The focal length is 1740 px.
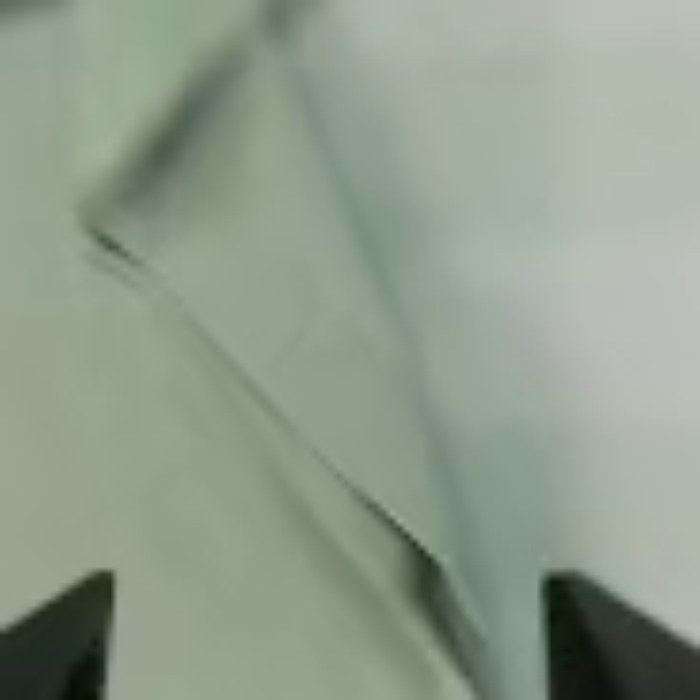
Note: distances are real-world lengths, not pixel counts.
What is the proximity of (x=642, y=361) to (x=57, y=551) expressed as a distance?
150mm

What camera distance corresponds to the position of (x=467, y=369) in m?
0.364

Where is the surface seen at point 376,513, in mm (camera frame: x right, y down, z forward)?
(6, 36, 385)

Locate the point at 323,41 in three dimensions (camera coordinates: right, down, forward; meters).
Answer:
(-0.006, -0.065, 0.366)

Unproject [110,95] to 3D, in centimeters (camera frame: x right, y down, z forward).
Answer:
(-5.4, -5.7, 38.7)

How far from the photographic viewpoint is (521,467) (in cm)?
36.4

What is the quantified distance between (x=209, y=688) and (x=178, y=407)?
0.068 meters

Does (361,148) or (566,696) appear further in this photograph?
(361,148)

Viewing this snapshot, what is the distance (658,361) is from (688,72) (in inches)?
2.25

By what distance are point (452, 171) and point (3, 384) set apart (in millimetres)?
122

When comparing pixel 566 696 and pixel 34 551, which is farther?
pixel 34 551

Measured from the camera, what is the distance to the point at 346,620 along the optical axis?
1.291 feet

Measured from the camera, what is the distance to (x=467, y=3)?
0.349 meters

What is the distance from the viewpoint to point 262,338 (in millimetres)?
385

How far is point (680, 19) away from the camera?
0.330 metres

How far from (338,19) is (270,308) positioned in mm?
65

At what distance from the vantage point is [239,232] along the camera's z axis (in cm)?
38.1

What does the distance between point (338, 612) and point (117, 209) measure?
0.340ft

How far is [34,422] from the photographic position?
0.407 meters

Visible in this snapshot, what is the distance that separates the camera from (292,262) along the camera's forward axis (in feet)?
1.237

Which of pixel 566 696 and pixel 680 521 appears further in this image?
pixel 680 521
